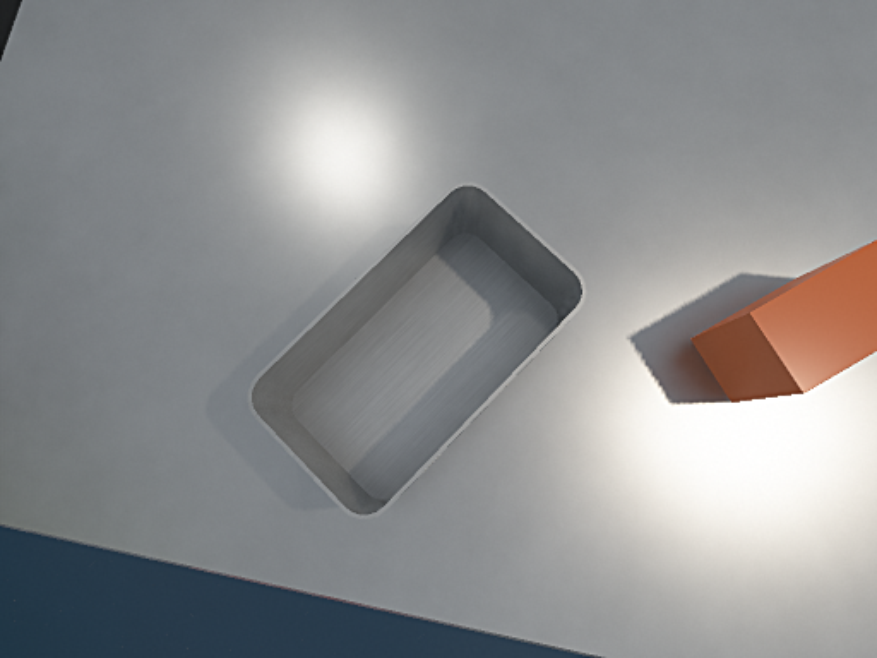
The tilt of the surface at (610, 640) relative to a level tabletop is 0 deg.
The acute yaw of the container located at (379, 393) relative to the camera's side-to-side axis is 45 deg.
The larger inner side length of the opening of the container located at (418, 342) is 183 millimetres.
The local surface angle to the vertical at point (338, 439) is 90 deg.
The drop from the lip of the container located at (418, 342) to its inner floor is 85 millimetres.
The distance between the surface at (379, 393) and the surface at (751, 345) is 237 millimetres.
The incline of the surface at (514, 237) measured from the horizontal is 90 deg.
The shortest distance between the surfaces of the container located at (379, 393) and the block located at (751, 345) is 91 millimetres.
